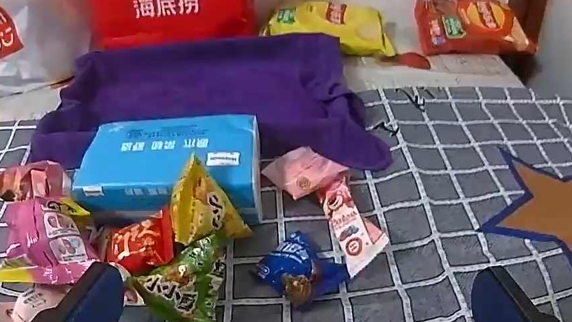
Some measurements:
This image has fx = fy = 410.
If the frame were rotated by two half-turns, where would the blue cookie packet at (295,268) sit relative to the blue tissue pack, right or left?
right

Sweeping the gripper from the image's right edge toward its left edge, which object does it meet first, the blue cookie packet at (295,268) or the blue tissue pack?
the blue cookie packet

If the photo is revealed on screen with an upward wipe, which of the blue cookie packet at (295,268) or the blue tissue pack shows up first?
the blue cookie packet

